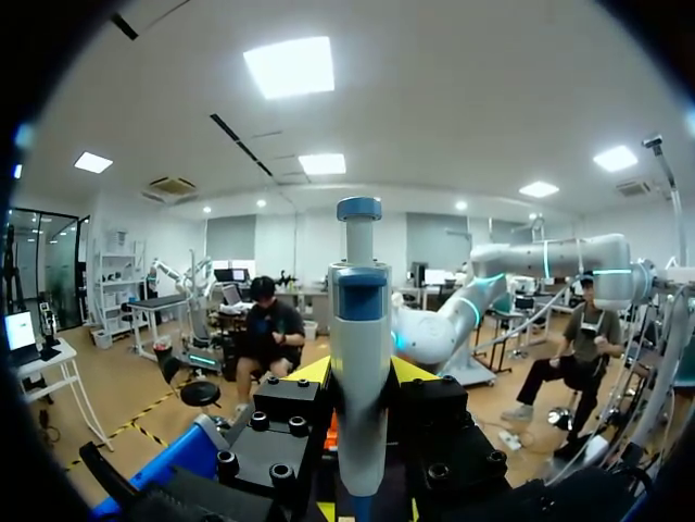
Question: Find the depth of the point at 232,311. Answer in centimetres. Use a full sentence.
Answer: From where the picture was taken, the point at 232,311 is about 202.0 centimetres away.

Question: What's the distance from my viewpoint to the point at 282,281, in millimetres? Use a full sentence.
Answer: The camera sees the point at 282,281 at a depth of 4345 millimetres.

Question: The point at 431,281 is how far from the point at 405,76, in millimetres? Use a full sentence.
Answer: Between the point at 405,76 and the point at 431,281, the distance is 4536 millimetres.

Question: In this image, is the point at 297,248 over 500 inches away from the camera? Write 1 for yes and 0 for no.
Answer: 0

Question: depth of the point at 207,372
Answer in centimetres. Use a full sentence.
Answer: The range from the camera to the point at 207,372 is 207.0 centimetres.

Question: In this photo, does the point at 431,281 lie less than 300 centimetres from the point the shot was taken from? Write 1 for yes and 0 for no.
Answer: 0

